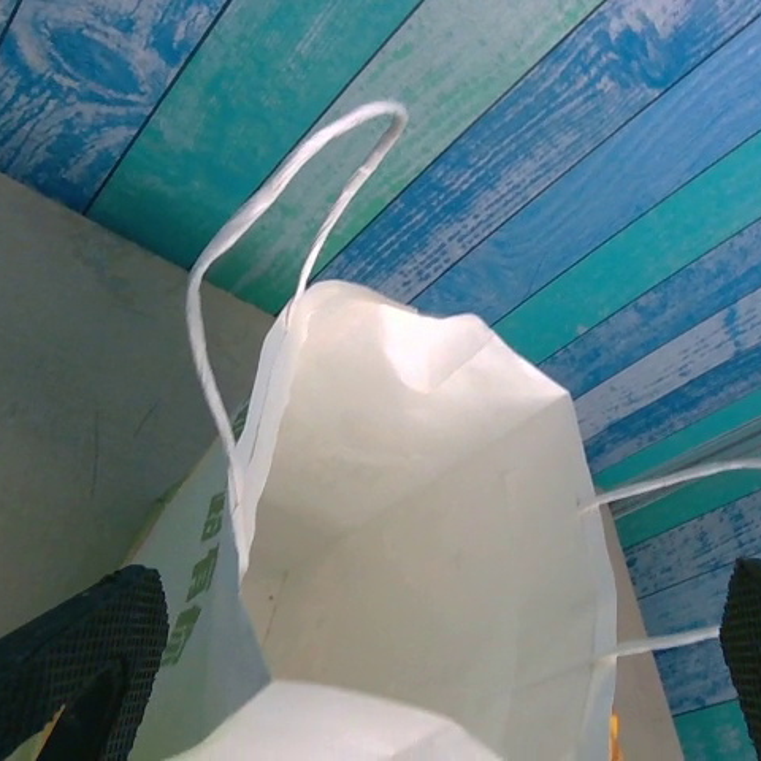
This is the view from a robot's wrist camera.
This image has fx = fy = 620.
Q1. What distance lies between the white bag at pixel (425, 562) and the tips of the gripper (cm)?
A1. 26.4

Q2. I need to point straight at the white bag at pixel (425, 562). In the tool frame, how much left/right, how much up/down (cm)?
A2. left: 1.0 and down: 17.7

